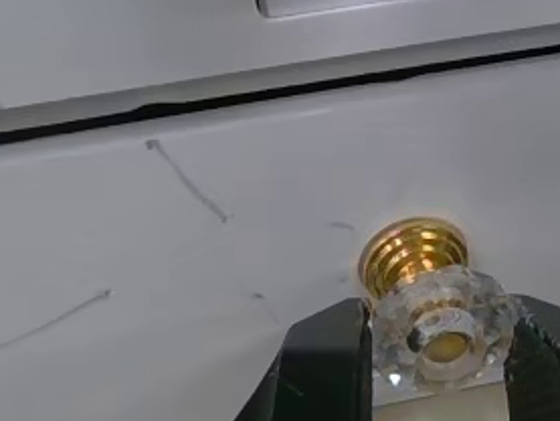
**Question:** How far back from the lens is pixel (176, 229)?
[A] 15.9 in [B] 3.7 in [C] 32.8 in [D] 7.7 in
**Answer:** B

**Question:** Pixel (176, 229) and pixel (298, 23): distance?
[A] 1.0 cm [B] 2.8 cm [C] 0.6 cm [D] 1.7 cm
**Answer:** B

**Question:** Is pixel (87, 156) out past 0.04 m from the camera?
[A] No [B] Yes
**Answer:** B

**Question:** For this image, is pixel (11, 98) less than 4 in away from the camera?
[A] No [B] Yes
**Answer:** B

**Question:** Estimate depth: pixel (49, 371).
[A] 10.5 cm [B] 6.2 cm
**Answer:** A

